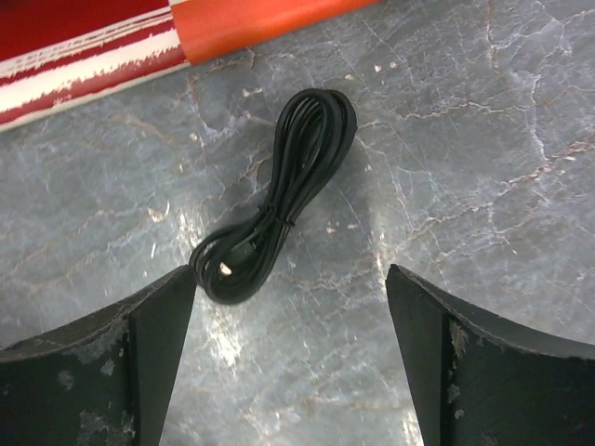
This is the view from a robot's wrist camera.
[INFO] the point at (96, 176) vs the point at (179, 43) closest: point at (179, 43)
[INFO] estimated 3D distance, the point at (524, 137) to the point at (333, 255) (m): 0.107
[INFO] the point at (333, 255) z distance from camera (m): 0.180
